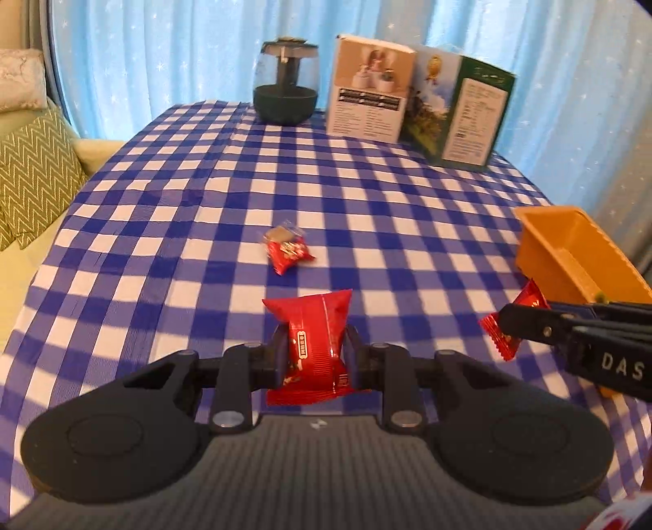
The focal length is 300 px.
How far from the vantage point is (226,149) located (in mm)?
430

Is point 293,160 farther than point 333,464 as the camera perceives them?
Yes

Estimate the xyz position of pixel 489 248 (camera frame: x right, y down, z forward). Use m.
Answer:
(0.215, -0.011, 0.337)

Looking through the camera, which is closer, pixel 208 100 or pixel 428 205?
pixel 428 205

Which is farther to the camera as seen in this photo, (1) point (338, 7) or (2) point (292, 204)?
(1) point (338, 7)

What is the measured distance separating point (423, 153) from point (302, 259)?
0.35 meters

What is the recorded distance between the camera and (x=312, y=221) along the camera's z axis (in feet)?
1.08

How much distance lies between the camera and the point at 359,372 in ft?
0.31

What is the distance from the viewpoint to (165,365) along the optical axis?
0.08 m

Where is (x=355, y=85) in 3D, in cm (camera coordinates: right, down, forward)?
(6.5, -29.4, 46.0)

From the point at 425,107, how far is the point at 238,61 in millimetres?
560

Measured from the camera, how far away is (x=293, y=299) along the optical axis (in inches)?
6.12

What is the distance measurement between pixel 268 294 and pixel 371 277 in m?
0.10

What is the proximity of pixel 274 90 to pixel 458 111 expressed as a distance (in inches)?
13.04

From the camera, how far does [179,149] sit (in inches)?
16.55

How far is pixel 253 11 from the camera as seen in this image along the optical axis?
1.966ft

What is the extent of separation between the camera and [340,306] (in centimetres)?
15.4
